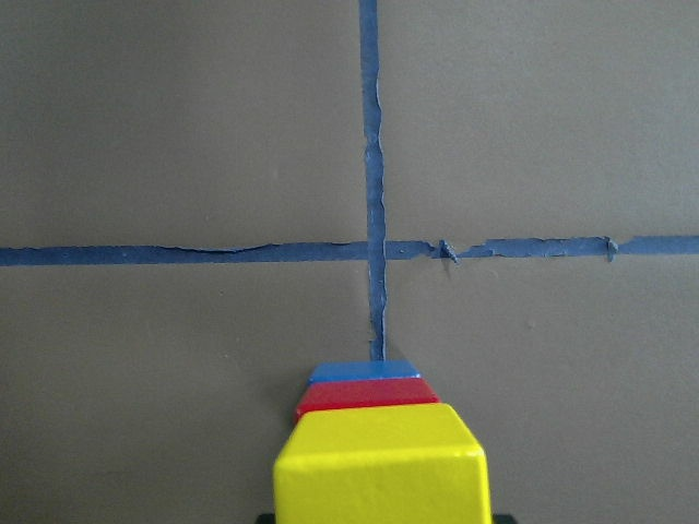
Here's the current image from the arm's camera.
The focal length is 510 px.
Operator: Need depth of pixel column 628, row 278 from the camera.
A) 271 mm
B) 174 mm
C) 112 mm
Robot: A
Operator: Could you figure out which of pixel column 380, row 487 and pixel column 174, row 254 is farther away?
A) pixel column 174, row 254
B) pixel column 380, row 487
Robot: A
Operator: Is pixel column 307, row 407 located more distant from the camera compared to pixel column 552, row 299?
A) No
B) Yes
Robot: A
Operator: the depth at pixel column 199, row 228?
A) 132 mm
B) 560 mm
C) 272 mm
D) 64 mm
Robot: C
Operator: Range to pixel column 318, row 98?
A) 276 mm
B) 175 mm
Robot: A
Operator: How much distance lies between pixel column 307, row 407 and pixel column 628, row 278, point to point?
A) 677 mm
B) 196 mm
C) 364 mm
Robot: B
